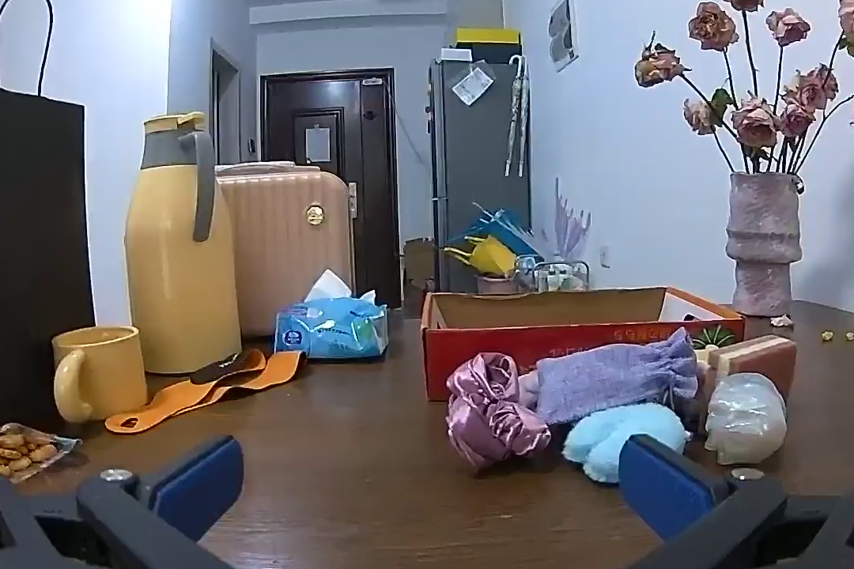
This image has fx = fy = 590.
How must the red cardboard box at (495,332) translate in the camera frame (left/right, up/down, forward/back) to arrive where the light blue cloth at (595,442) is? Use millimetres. Right 54 millimetres; down 67 millimetres; back 165 millimetres.
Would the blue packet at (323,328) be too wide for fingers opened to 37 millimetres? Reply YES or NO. YES.
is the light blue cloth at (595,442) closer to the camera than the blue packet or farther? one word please Closer.
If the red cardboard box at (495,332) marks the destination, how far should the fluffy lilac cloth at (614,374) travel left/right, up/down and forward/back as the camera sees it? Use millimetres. Left 80 millimetres; up 26 millimetres; forward 118 millimetres.
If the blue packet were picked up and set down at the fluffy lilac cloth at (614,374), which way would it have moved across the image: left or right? Right.
